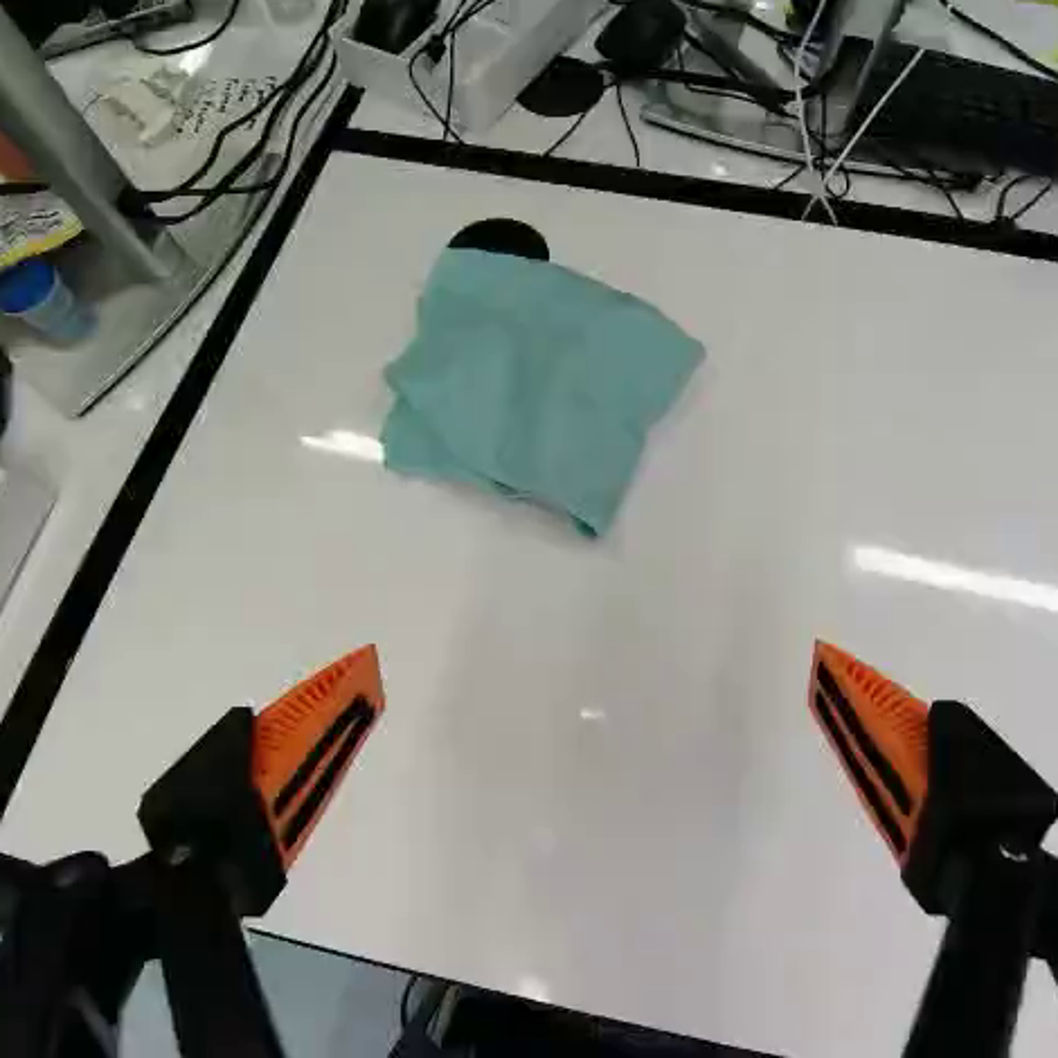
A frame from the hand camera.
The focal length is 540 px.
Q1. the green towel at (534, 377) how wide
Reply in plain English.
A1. Looks like 188 millimeters.

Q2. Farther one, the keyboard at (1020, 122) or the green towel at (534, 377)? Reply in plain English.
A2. I'd go with the keyboard.

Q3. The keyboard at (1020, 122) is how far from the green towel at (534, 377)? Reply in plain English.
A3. Estimated: 499 millimeters.

